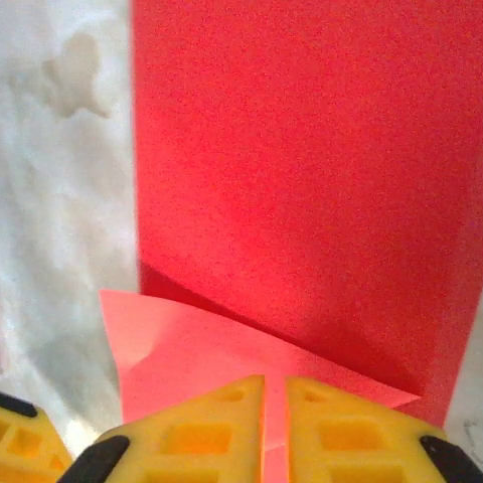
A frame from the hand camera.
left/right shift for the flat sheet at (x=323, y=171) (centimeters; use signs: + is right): +1.0
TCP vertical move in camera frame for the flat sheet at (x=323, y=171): up
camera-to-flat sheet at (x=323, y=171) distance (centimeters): 8.4
